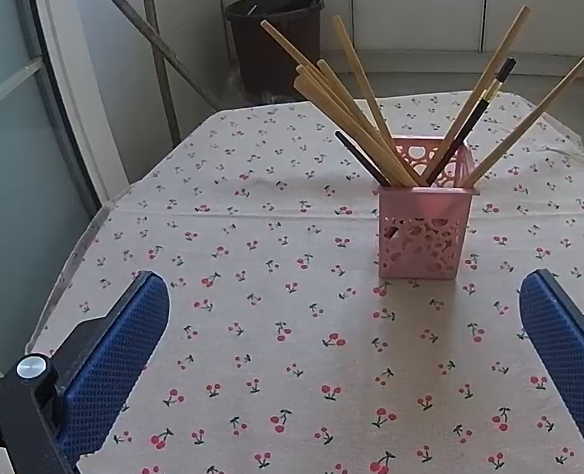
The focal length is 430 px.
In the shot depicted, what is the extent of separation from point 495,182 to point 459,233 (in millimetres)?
151

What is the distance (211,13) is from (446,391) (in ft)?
3.791

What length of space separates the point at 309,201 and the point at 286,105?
22.6cm

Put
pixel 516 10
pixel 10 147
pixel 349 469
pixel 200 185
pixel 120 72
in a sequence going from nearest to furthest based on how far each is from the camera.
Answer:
pixel 349 469 → pixel 10 147 → pixel 200 185 → pixel 120 72 → pixel 516 10

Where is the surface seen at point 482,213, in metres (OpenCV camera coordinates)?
(0.191, -0.019, 0.411)

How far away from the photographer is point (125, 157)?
764mm

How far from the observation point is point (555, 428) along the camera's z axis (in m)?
0.243

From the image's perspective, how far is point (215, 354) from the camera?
33.5cm

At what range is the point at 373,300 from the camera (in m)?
0.358

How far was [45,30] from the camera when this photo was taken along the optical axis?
1.199 feet

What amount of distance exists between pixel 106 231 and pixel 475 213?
1.298ft

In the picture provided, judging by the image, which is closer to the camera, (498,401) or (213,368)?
(498,401)

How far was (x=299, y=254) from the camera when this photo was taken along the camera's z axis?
0.406 metres

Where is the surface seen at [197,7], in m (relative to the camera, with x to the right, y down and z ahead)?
(-0.266, -0.589, 1.014)

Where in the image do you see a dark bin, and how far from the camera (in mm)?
(261, 62), 1017 mm

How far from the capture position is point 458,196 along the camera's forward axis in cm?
29.2

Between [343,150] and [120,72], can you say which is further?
[120,72]

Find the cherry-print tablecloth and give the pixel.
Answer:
(289, 372)

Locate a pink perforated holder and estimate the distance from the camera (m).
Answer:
(423, 231), 0.327 m

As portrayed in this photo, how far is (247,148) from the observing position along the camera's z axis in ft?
1.801
